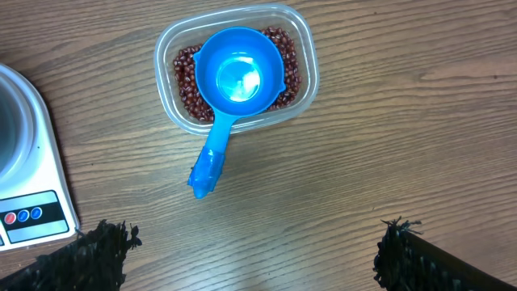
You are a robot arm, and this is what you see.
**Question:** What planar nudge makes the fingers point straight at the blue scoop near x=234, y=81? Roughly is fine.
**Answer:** 26 mm to the left; 12 mm up

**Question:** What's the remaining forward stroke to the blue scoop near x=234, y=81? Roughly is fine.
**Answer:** 229 mm

